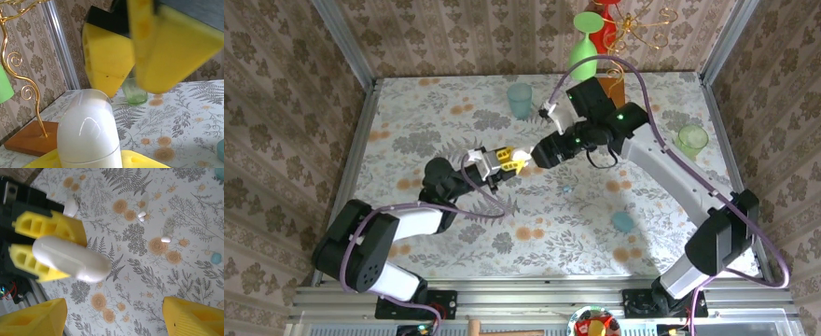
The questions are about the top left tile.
**Need depth of the spot at (170, 160) from the camera. Measure in metres. Answer in JSON.**
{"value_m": 0.375}

**At what distance from the camera does the spot at (65, 26) appear? Measure in metres. Answer in JSON.**
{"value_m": 0.811}

**Out of the spot at (108, 40) and the spot at (17, 140), which one is the farther away? Answer in JSON.**
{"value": "spot at (17, 140)"}

**Can you tell how far the stand at (34, 140) is from the camera? Measure in metres. Answer in JSON.**
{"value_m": 0.505}

**Please verify whether the lens is less than 0.08 metres from the spot at (111, 15). Answer in JSON.**
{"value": false}

**Determine whether the spot at (189, 148) or the spot at (109, 141) is closer to the camera. Answer in JSON.**
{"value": "spot at (109, 141)"}

**In three-dimensional space, how far apart are the stand at (34, 140) and the spot at (65, 26)? Measure in metres. Answer in JSON.**
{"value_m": 0.488}

